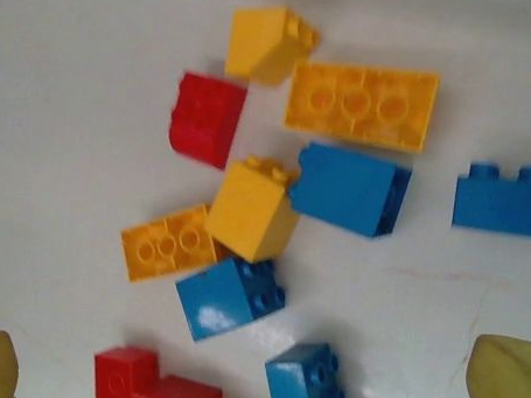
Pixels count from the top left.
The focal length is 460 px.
Which way does the yellow-orange oblong plate-faced brick seen at x=361, y=104 travel if it's shoved inward, toward the photo's middle, left or right?
A: left
B: right
A: left
Would the horizontal pixel coordinate of the centre be larger than that of the blue block seen at x=349, y=190?
A: no
B: yes
A: no
Would a gripper nudging the blue block seen at x=349, y=190 straight to the image's vertical midline push it right or left?
A: left
B: right
A: left
